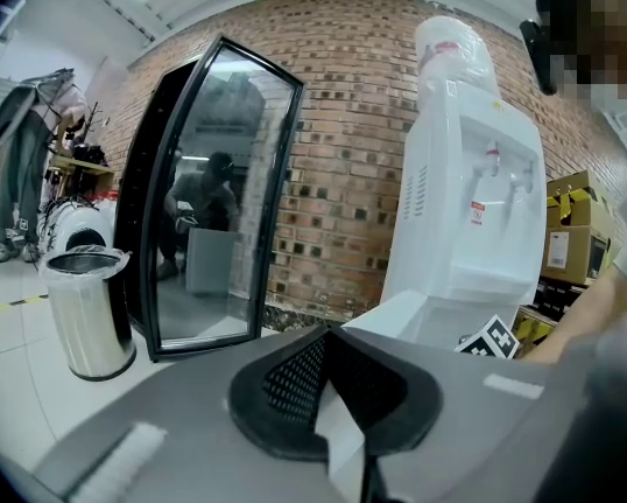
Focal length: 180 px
How far is the dispenser at pixel <467, 223> from where the picture was taken?
It's about 10.1 inches away.

Is it more than 40 inches from the camera to the point at <216, 328>?
No.

distance camera the point at <366, 286>
Estimated at 27.0 inches.

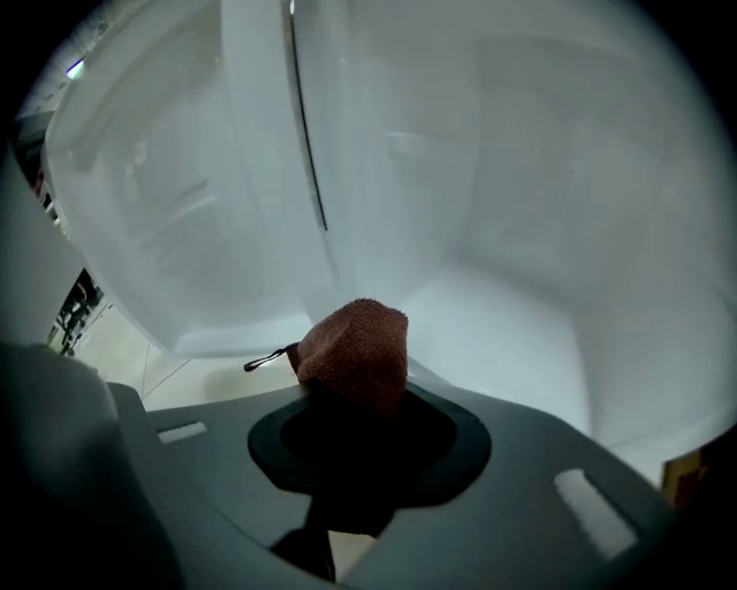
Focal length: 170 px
How far is the cloth at pixel <352, 345> from where the picture was taken?
It's about 3.2 inches away.

Is it more than 1 inch from the camera to the point at <392, 395>?
Yes.

distance camera the point at <359, 327>
Estimated at 3.3 inches.

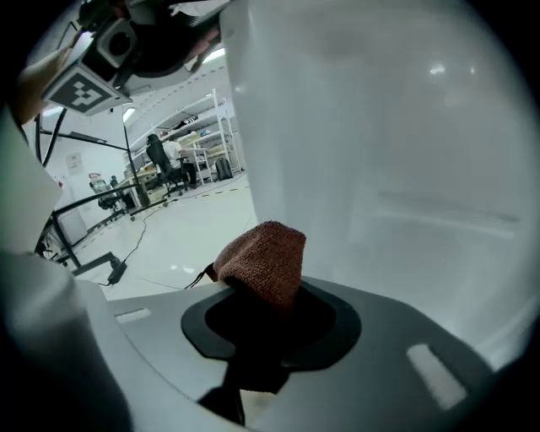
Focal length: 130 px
How far is the cloth at pixel <266, 257> from where the picture was taken?
It's about 3.1 inches away.

Is it more than 8 inches from the camera to the point at <268, 227>?
No.

distance camera the point at <340, 289>
Estimated at 2.6 inches.

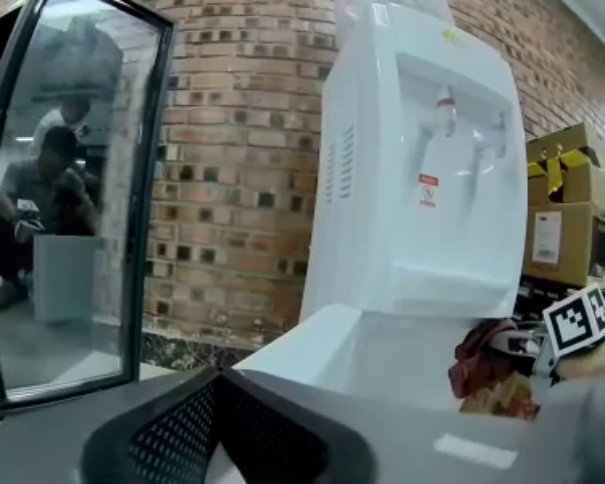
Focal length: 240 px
How far is the point at <384, 199> from where the picture was taken?
It's about 12.0 inches away.

Is it more than 9.4 inches from the camera to the point at <368, 181>?
Yes.

distance camera the point at <37, 244>
Estimated at 11.3 inches.

